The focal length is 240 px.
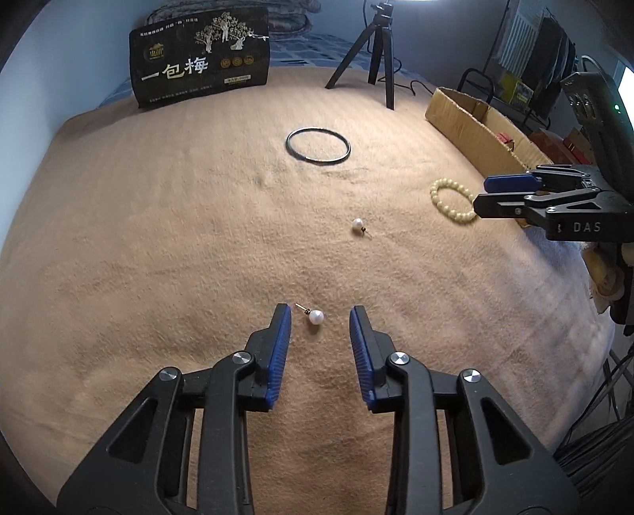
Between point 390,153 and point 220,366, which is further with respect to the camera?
point 390,153

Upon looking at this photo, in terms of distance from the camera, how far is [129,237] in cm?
15.4

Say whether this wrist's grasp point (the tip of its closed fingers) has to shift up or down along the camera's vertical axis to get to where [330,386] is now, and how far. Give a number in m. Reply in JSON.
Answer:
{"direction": "down", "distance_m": 0.042}

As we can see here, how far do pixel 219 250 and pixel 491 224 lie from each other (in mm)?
265

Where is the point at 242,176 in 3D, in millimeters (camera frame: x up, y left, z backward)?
(65, 67, -204)

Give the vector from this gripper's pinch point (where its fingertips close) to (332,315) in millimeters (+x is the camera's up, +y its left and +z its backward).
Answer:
(-5, -9, -15)

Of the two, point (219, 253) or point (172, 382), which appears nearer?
point (172, 382)

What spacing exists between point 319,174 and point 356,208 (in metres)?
0.050

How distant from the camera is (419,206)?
210mm

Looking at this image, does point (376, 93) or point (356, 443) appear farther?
point (376, 93)

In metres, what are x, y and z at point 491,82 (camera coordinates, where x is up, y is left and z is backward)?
(1.201, -1.252, -1.093)

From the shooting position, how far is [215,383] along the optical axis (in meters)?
0.062

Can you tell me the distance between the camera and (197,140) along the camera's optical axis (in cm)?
23.2

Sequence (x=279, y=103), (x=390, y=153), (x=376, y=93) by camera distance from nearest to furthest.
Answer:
1. (x=390, y=153)
2. (x=279, y=103)
3. (x=376, y=93)

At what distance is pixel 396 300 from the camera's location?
15.6cm

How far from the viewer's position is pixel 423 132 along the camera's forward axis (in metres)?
0.310

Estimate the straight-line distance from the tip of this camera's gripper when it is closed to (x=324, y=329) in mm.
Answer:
16

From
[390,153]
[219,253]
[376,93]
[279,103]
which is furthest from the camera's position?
[376,93]

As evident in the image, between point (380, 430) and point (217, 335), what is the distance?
110 millimetres

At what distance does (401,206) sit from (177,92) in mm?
378

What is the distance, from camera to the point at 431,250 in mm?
184

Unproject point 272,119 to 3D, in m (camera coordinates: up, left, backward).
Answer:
(0.163, 0.057, -0.271)

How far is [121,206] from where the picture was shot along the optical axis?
16.9 centimetres

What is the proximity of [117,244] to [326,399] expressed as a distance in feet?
0.628

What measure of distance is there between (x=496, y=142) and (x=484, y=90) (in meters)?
1.826

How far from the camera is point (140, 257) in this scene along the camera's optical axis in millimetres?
147

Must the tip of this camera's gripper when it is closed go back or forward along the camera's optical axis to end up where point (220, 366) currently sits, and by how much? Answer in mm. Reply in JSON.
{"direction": "back", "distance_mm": 59}
